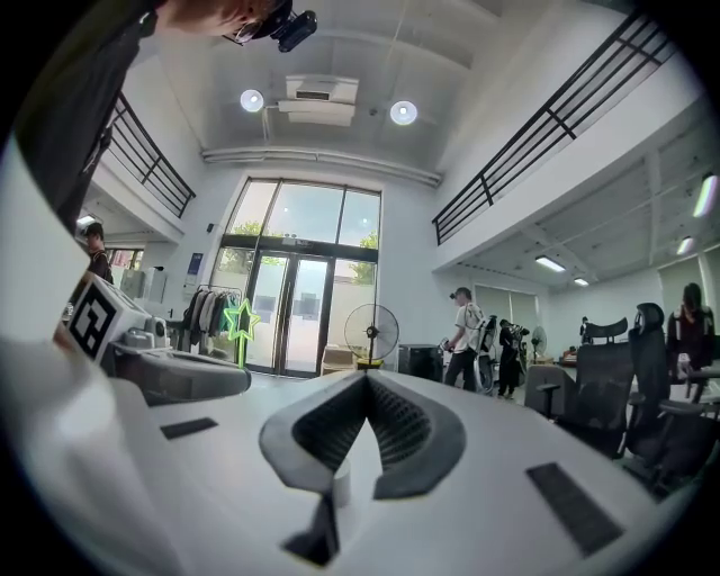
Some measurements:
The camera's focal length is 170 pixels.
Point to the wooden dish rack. Not in the image.
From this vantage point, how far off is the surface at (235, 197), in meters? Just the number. 3.27
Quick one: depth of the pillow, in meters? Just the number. Not visible.
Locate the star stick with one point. (240, 323)
